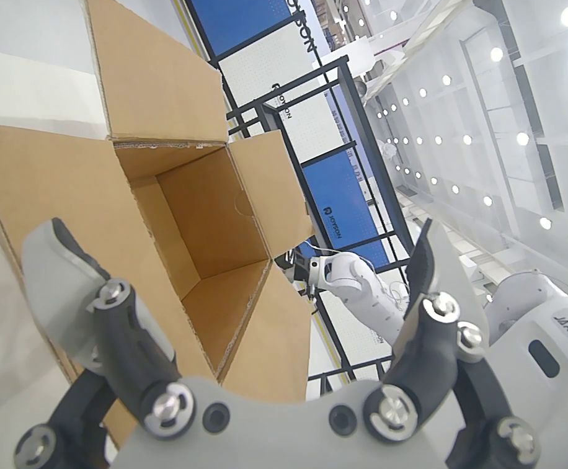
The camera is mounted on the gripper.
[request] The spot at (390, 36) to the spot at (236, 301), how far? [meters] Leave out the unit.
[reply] 6.171
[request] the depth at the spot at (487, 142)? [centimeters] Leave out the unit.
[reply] 507.9
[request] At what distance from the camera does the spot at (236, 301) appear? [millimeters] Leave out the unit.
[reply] 427
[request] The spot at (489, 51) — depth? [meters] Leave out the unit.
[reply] 4.294
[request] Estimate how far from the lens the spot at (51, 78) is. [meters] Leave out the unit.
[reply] 0.378
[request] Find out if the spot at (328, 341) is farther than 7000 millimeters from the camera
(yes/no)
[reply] No.
